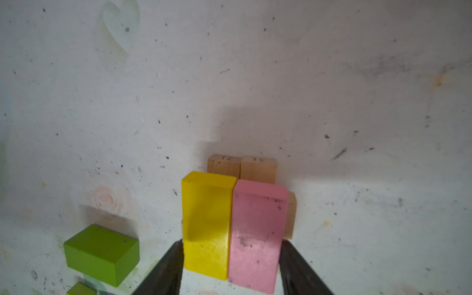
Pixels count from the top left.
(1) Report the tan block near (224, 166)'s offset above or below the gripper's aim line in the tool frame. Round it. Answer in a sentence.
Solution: The up/down offset of the tan block near (224, 166) from the tool axis, in gripper coordinates, is 1 in up.
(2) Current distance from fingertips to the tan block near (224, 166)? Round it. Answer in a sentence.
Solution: The straight-line distance between the gripper tips and the tan block near (224, 166) is 2 in.
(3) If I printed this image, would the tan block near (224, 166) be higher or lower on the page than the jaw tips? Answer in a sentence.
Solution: In the image, the tan block near (224, 166) appears higher than the jaw tips.
